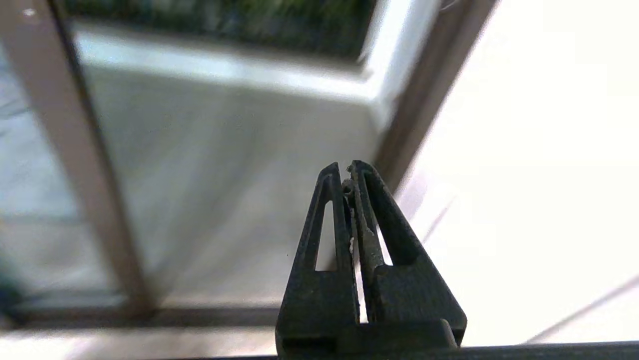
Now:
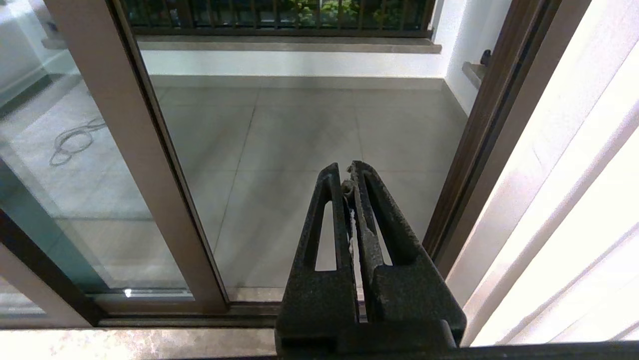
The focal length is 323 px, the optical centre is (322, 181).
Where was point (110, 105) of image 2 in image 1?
[62, 154]
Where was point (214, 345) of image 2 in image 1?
[139, 345]
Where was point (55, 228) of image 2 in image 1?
out of view
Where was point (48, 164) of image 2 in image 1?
out of view
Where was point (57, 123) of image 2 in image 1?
out of view
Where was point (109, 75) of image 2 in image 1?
[65, 134]
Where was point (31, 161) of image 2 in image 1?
out of view
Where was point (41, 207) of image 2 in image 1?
out of view
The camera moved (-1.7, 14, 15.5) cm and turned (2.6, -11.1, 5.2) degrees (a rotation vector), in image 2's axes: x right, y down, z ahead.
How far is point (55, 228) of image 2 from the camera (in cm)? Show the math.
Match in image 1: out of view, so can't triangulate
Depth by eye ≈ 78.0 cm
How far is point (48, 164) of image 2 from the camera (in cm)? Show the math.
Match in image 1: out of view, so can't triangulate
Depth by eye ≈ 61.3 cm
